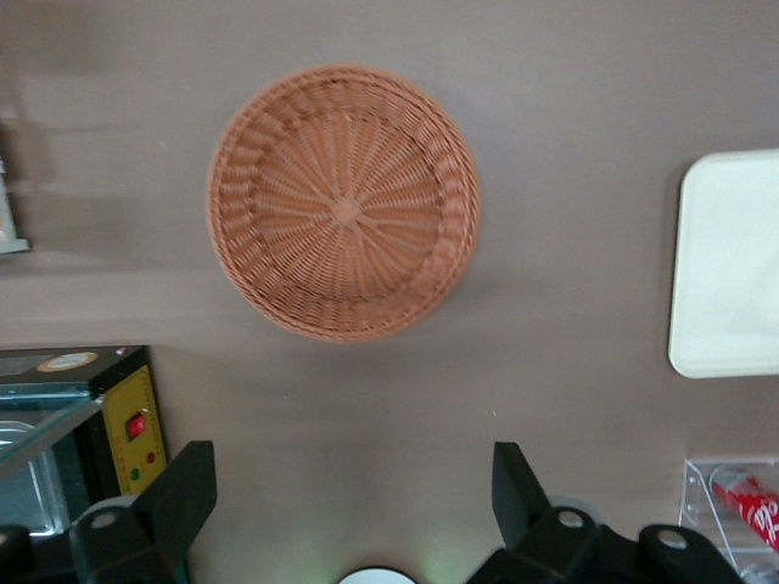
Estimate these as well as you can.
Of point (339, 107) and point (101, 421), point (339, 107) is lower.
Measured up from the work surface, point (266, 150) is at 18mm.
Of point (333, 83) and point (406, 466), point (406, 466) is lower.
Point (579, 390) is 0mm above the work surface.
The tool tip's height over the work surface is 422mm.
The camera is 566mm above the work surface.
